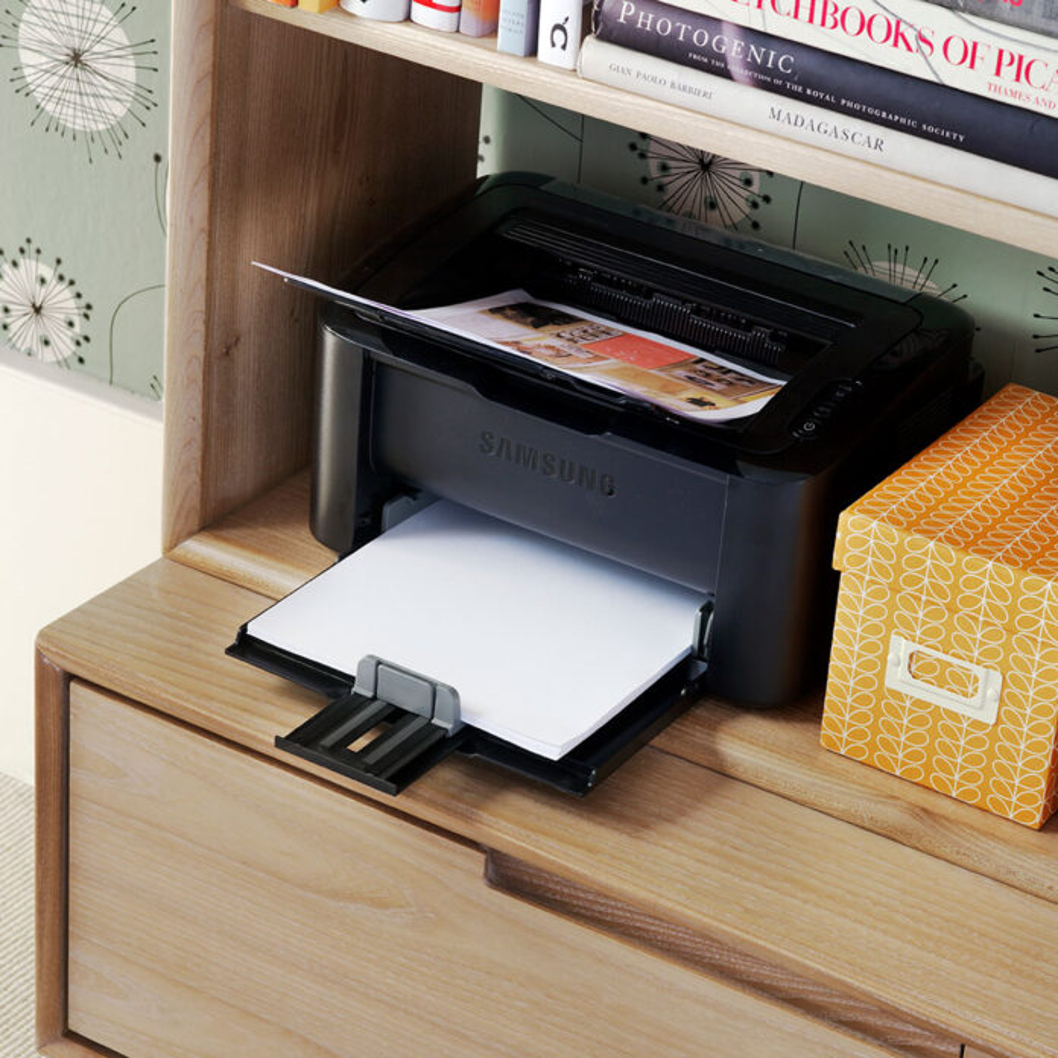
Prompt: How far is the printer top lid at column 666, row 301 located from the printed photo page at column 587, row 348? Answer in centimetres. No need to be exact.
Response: 6

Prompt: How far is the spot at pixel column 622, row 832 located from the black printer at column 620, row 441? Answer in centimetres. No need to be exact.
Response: 20

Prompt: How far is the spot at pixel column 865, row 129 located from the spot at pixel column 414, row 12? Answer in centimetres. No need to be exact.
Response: 24

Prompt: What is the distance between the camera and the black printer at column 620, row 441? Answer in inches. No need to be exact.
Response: 50

